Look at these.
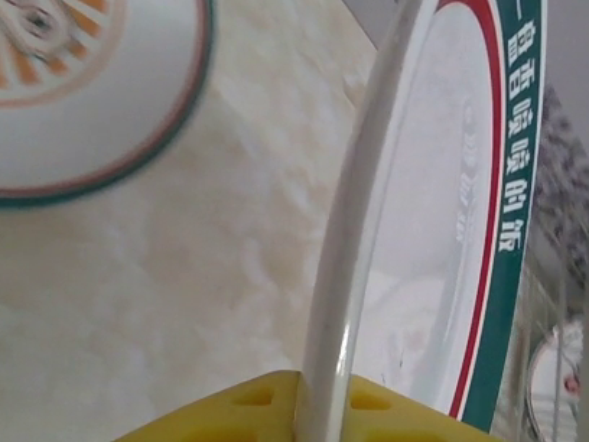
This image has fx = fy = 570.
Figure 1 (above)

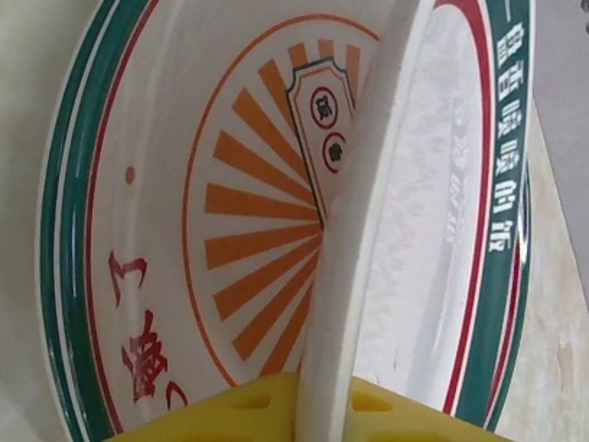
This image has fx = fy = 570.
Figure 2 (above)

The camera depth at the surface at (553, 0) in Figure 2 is 28 centimeters.
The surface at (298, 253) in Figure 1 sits 34 centimeters from the camera.
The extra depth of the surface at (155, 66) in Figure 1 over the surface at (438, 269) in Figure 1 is 8 centimeters.
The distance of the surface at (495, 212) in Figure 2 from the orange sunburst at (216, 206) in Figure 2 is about 10 centimeters.
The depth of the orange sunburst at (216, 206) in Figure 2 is 14 centimeters.
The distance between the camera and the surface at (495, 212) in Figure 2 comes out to 19 centimeters.
